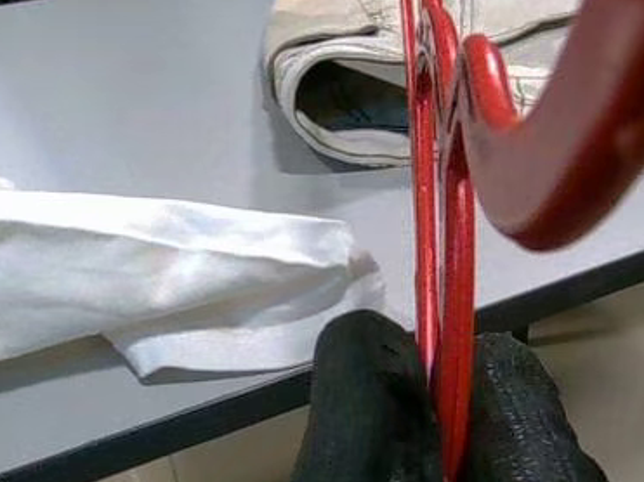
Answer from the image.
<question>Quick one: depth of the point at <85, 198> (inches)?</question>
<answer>8.0 inches.</answer>
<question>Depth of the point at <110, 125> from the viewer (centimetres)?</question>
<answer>41.9 centimetres.</answer>
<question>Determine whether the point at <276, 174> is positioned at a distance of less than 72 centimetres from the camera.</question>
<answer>Yep.</answer>
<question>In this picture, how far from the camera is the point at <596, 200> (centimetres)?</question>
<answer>4.6 centimetres.</answer>
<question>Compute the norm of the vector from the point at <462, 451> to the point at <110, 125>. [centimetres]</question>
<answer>38.7 centimetres.</answer>
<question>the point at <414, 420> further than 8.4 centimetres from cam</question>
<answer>Nope.</answer>
